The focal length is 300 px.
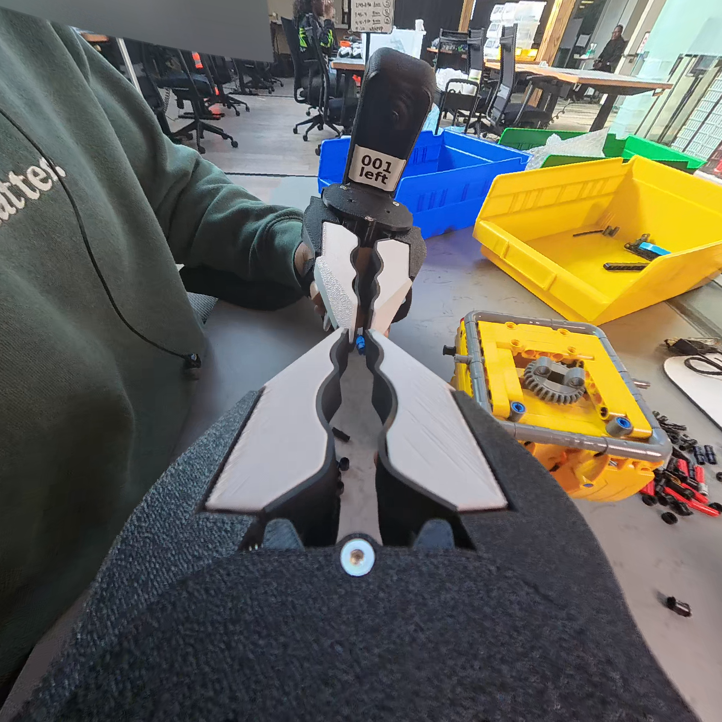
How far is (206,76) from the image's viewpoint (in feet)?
10.481

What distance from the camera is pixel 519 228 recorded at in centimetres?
46.3

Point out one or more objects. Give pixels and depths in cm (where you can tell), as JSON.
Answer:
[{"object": "blue pin", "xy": [360, 346]}, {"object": "blue bin", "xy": [449, 176], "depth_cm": 42.3}]

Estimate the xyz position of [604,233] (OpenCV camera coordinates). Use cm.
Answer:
(40.9, -21.4, 51.0)

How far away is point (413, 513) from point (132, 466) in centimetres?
20.7

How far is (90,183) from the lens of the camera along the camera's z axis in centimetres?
19.2

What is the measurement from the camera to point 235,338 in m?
0.322

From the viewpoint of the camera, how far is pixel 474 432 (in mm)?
81

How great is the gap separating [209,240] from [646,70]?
6.336m

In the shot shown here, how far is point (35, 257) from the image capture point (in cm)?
15.5

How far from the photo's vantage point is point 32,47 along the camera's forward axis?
0.184m

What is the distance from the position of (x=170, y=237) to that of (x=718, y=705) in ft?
1.803

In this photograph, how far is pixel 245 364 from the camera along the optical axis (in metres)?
0.297

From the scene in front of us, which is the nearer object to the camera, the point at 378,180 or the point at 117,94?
the point at 378,180

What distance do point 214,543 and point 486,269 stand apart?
0.467 metres

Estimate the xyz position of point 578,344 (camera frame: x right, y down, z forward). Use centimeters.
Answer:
(13.0, -1.0, 18.1)

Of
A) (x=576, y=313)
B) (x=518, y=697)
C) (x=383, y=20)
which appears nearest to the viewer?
(x=518, y=697)

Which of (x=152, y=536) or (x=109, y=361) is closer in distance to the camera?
(x=152, y=536)
